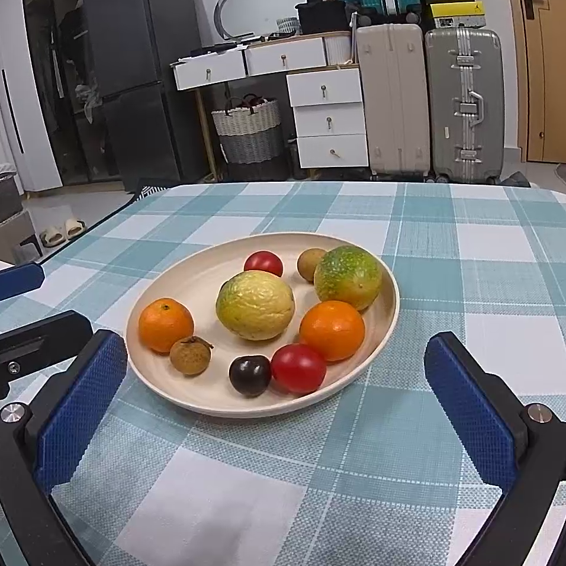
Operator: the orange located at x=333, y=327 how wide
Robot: 4.2 cm
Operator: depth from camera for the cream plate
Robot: 35.4 cm
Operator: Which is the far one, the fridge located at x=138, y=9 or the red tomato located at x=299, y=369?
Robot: the fridge
